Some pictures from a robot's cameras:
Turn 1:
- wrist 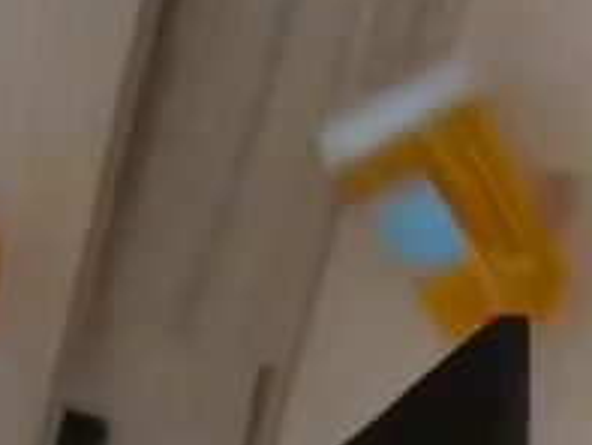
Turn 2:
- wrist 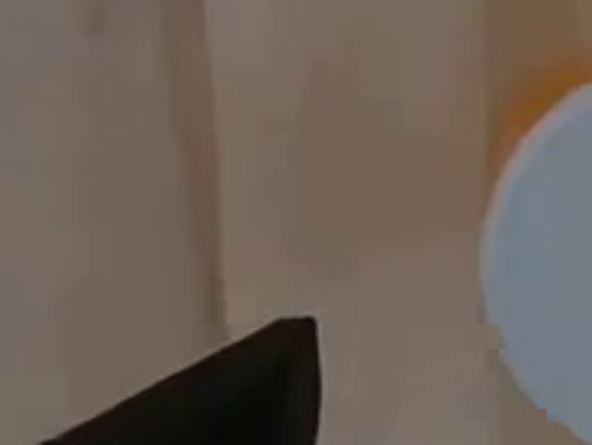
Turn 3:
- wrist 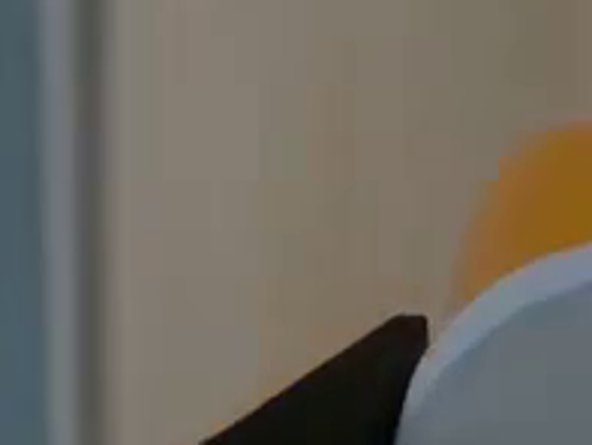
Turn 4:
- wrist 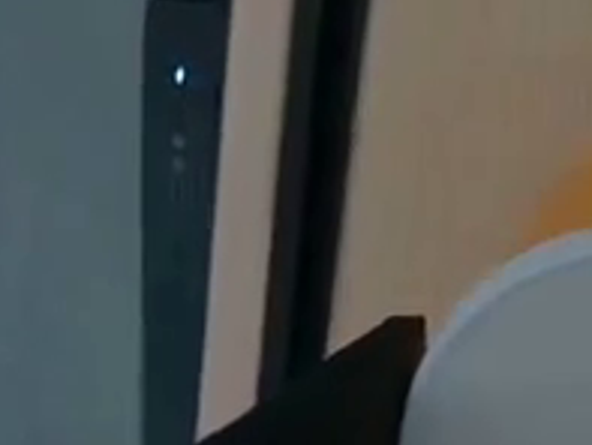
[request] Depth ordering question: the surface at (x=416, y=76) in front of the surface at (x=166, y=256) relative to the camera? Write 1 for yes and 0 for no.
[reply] 1
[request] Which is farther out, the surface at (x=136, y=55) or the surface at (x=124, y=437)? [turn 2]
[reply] The surface at (x=136, y=55)
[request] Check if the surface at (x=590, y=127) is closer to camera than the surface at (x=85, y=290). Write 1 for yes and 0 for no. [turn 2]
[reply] 1
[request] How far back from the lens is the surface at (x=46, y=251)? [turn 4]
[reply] 133.2 cm
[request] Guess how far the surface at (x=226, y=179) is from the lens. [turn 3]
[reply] 25.6 cm
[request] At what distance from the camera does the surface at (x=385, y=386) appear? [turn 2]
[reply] 17.8 cm
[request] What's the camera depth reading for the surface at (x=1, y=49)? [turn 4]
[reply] 128.7 cm
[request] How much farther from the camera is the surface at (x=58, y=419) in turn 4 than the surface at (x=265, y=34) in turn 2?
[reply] 122.2 cm
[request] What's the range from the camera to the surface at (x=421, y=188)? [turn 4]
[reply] 16.3 cm
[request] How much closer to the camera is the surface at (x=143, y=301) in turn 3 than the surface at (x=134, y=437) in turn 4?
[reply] 107.9 cm
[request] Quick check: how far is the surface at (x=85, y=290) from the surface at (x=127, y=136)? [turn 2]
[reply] 2.8 cm
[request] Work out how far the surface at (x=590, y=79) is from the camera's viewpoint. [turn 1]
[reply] 27.0 cm
